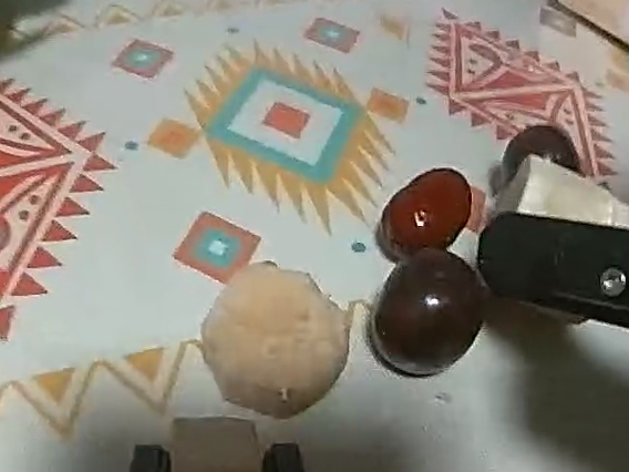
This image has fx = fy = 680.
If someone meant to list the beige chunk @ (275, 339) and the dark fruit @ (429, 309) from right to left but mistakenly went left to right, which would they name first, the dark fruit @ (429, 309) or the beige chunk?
the beige chunk
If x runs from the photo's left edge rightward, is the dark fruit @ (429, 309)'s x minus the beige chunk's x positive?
yes
